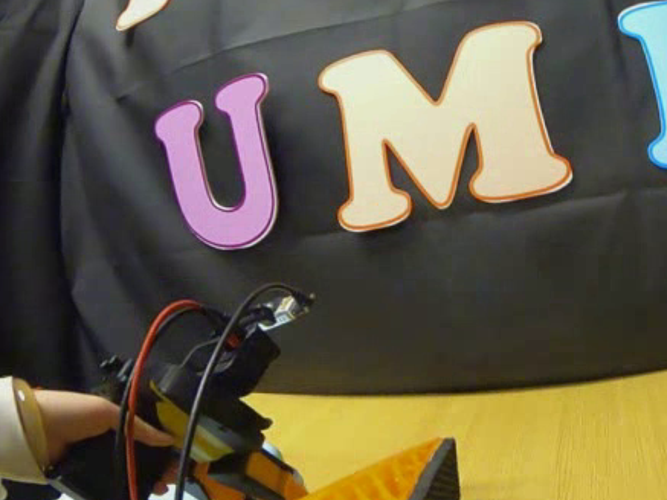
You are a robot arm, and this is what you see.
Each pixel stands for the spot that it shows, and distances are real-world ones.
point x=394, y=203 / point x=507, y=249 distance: 18 cm
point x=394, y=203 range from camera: 72 cm
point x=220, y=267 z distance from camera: 88 cm
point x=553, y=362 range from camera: 66 cm
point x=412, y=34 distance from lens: 68 cm
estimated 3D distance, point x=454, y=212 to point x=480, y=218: 4 cm
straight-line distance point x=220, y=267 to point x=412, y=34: 55 cm
